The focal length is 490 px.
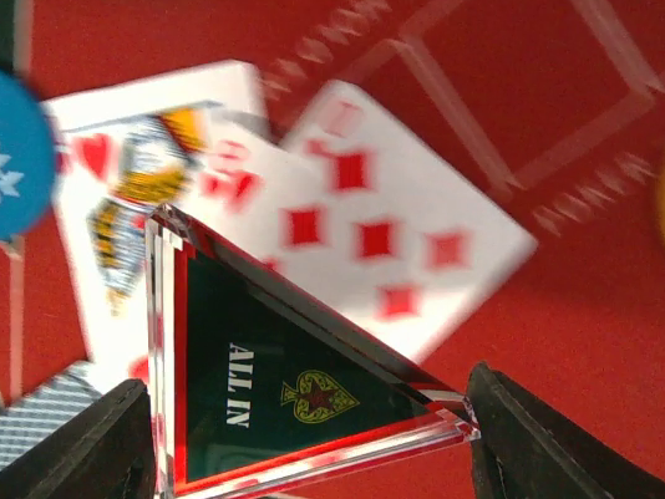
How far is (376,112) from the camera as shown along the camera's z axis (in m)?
0.12

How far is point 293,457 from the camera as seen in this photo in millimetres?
90

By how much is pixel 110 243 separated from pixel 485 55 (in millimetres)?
107

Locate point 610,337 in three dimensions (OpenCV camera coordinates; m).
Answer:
(0.070, 0.022, 0.126)

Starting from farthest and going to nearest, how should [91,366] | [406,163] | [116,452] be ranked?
1. [91,366]
2. [406,163]
3. [116,452]

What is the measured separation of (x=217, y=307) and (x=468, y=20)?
0.09 m

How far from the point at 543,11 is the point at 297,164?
66mm

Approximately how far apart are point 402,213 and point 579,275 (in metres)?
0.05

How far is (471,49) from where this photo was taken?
0.11 m

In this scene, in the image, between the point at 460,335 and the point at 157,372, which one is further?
the point at 460,335

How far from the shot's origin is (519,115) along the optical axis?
0.380 ft

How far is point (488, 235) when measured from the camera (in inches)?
4.81

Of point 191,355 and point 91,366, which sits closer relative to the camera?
point 191,355

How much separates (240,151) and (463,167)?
55 mm

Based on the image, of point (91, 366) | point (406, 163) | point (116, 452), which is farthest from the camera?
point (91, 366)

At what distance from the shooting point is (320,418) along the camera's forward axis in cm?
8.7

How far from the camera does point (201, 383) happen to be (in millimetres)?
86

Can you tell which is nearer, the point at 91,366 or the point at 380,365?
the point at 380,365

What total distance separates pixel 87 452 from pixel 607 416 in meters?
0.12

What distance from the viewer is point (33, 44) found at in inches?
4.78

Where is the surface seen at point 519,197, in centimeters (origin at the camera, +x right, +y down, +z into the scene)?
(4.6, -1.3, 12.0)

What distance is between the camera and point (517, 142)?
11.7 cm

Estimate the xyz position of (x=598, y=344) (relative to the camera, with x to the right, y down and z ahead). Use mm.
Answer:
(68, 24, 127)
